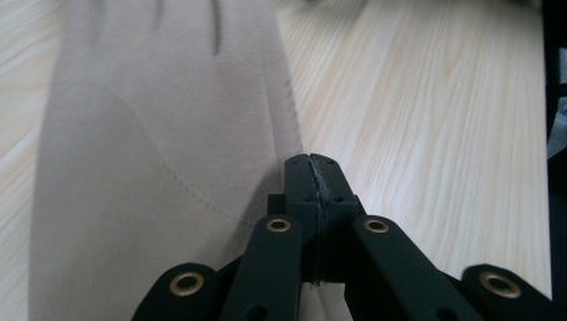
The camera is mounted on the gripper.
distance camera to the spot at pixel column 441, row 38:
191mm
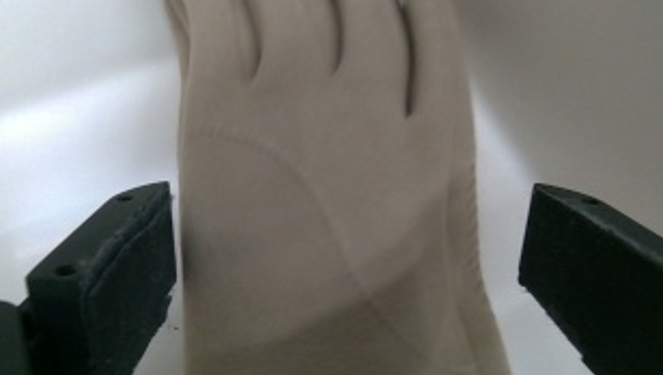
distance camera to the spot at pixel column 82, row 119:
151mm
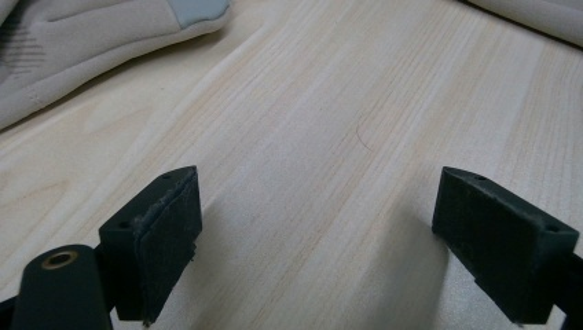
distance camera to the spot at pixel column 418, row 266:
98mm
